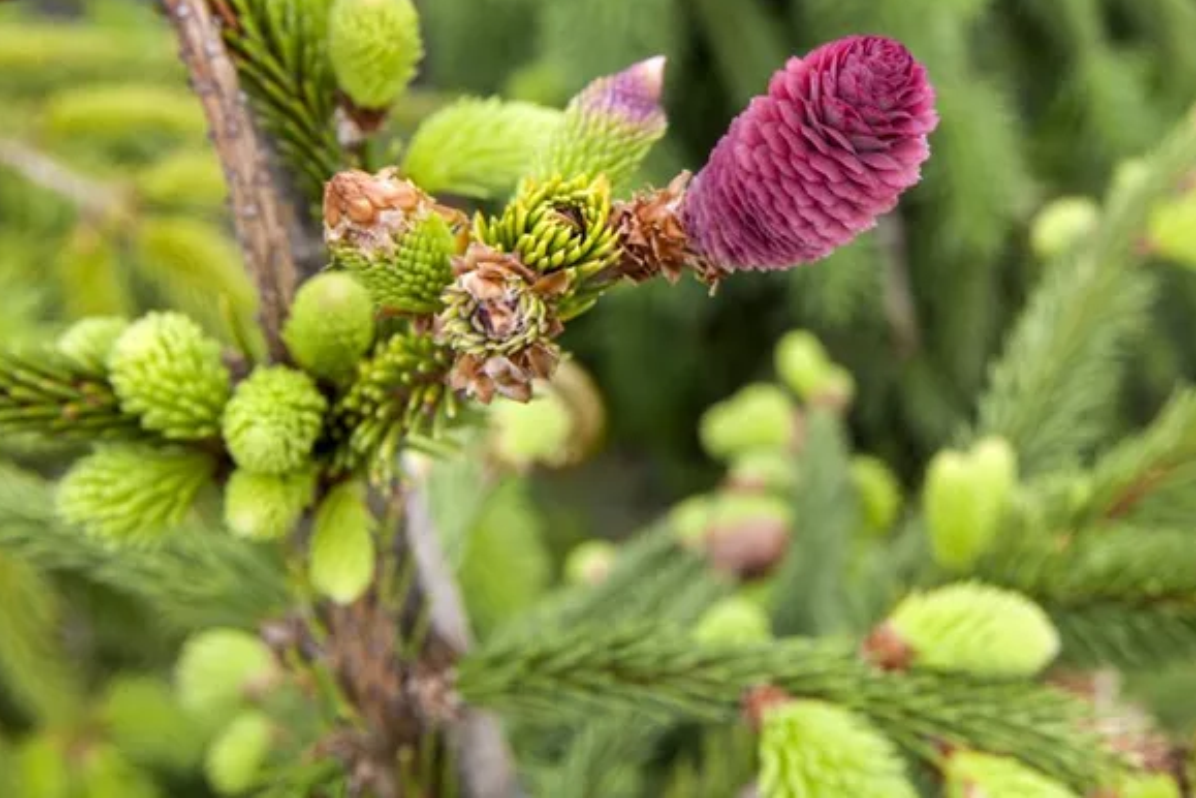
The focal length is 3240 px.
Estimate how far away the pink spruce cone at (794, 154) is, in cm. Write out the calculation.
Endpoints: (911, 52), (718, 270)
Physical size ≈ 3.3 cm
Size in the image = √((911 - 718)² + (270 - 52)²) = 291 px
Distance from the camera = focal length · physical size / size in the image = 3240 · 3.3 / 291 = 36.7 cm
